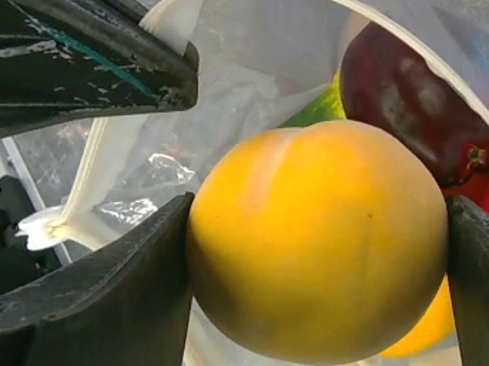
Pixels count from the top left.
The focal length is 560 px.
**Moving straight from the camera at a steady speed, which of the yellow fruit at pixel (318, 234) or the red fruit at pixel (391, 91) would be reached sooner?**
the yellow fruit

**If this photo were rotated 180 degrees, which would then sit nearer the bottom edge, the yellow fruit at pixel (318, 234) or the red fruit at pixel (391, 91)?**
the red fruit

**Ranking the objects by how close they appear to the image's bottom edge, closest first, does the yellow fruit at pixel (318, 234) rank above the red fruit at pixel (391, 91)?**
yes

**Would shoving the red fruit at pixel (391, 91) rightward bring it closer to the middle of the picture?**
no

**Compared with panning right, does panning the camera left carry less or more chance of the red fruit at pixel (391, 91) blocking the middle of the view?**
less

